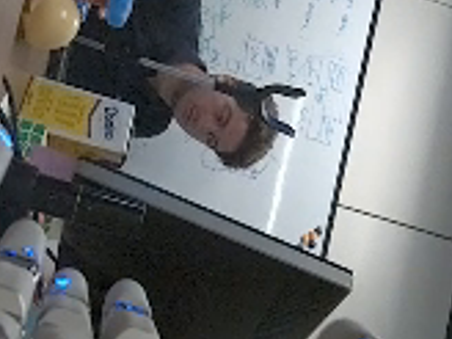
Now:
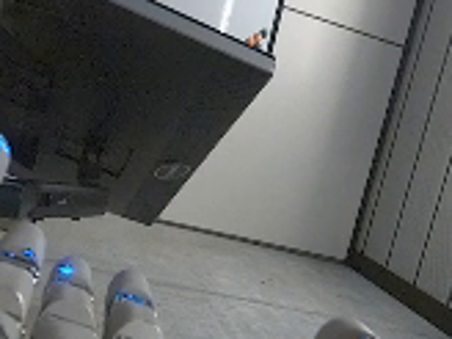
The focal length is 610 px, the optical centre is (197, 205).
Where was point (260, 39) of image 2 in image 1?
[314, 238]
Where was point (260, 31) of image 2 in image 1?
[314, 229]
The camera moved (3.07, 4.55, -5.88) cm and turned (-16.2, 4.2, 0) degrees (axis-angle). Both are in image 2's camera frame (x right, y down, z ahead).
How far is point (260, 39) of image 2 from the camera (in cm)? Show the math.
Same point in image 1: (314, 238)
Lens distortion: small, but non-square pixels can throw off triangulation
Depth by eye ≈ 210.3 cm
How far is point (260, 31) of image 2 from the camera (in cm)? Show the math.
Same point in image 1: (314, 229)
Lens distortion: small, but non-square pixels can throw off triangulation
Depth by eye ≈ 209.8 cm
